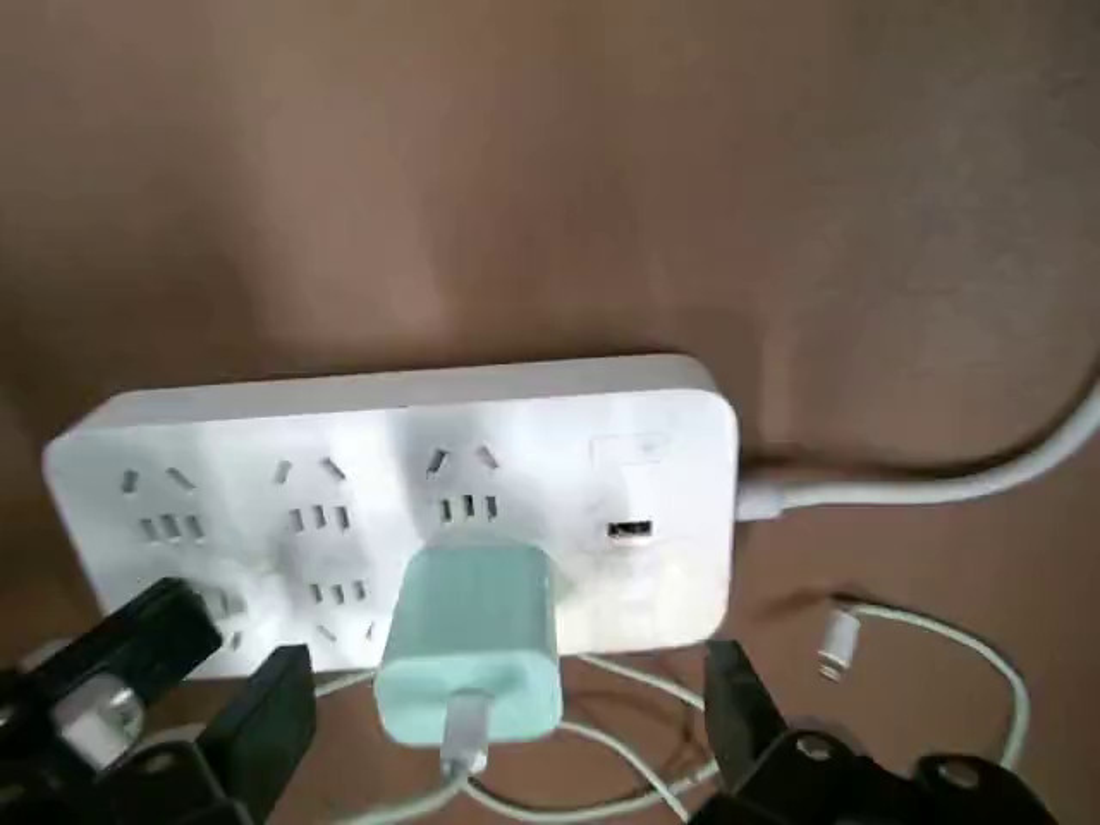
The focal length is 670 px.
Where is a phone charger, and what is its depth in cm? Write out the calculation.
Position in the image: (468, 638)
Endpoints: (386, 647), (555, 639)
Size in the image = √((555 − 386)² + (647 − 639)²) = 169 px
True size ≈ 3.9 cm
Depth = focal length × true size / size in the image = 670 × 3.9 / 169 = 15.5 cm
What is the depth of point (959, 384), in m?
0.20
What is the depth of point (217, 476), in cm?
17.4
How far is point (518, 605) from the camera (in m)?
0.16
